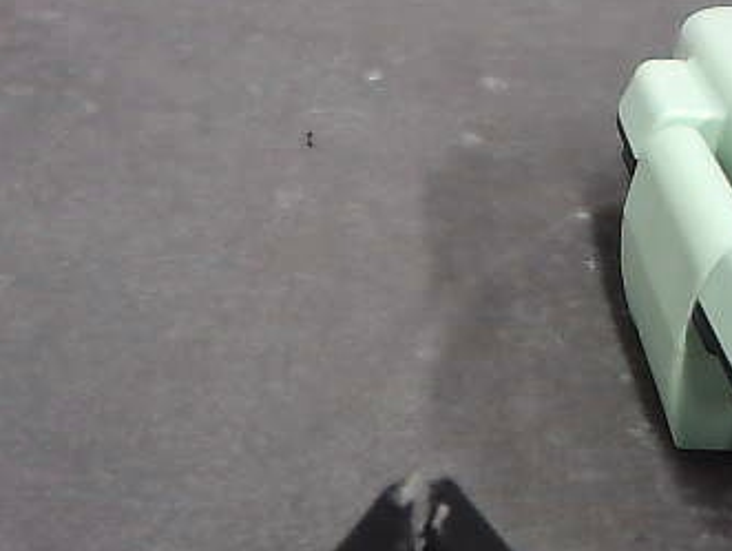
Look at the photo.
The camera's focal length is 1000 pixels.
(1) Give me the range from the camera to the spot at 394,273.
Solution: 37.4 centimetres.
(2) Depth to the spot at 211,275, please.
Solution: It's roughly 36.8 centimetres from the lens.
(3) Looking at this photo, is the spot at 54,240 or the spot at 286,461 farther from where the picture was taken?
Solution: The spot at 54,240 lies farther out.
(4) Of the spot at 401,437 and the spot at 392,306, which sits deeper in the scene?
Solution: The spot at 392,306 is farther.
